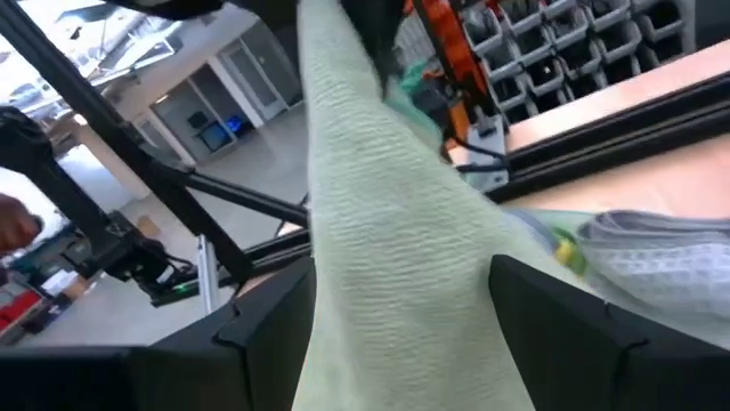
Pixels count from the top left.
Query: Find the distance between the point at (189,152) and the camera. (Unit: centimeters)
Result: Estimated at 552.2 cm.
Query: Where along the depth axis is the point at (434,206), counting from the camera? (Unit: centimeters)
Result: Its depth is about 11.1 cm.
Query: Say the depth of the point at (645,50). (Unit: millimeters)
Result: Somewhere near 1647 mm.
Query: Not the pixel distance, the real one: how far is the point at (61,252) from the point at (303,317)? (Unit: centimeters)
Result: It's about 634.5 cm.
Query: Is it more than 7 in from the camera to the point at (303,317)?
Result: No.
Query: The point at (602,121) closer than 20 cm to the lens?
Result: No.
